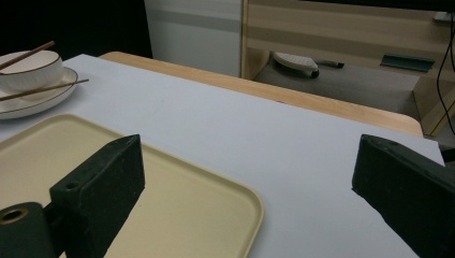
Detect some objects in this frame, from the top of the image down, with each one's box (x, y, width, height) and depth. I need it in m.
1. white bowl: [0, 51, 63, 43], 0.391 m
2. white plate: [0, 68, 78, 51], 0.410 m
3. beige tray: [0, 115, 264, 143], 0.256 m

